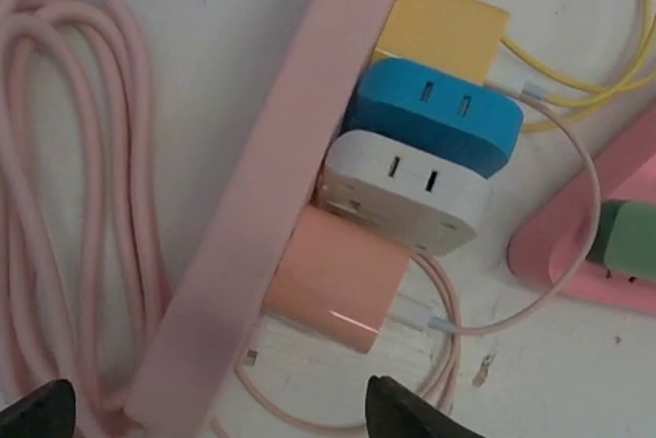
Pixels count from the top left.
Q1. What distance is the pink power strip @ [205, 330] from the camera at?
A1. 20.1 cm

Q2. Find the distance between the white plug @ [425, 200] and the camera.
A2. 19.3 cm

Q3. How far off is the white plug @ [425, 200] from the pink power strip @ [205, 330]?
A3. 8.2 cm

